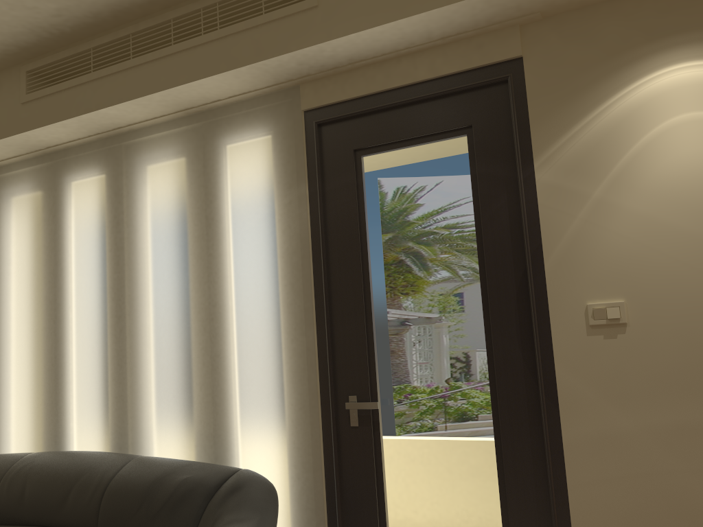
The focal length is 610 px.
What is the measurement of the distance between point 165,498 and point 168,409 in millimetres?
589

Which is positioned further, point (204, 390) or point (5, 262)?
point (5, 262)

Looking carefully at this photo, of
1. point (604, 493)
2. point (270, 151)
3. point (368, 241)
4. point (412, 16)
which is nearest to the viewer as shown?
point (604, 493)

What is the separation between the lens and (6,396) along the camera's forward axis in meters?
3.58

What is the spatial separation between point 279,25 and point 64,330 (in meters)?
2.07

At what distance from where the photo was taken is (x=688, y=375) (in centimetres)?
210

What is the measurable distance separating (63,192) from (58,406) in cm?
121

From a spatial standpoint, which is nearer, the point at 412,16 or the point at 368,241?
the point at 412,16

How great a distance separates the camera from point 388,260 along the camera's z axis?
2.68 m

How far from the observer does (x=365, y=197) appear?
2.75 m

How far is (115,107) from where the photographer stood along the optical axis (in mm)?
3011

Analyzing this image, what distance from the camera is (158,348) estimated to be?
310cm

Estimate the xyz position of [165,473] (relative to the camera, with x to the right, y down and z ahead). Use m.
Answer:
(-0.80, 0.91, 2.63)

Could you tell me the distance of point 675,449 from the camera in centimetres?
209

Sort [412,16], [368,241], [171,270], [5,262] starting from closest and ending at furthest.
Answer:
[412,16] → [368,241] → [171,270] → [5,262]

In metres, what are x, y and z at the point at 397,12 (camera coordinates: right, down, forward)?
(0.18, -0.97, 2.36)

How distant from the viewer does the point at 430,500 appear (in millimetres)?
2506

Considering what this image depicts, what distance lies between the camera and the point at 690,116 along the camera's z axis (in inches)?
84.9

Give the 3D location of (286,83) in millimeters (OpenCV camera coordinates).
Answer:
(-303, -842, 2845)

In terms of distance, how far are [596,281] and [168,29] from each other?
2.21 meters

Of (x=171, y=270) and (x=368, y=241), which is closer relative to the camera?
(x=368, y=241)

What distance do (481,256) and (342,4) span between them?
46.0 inches

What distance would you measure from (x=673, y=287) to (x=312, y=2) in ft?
5.84
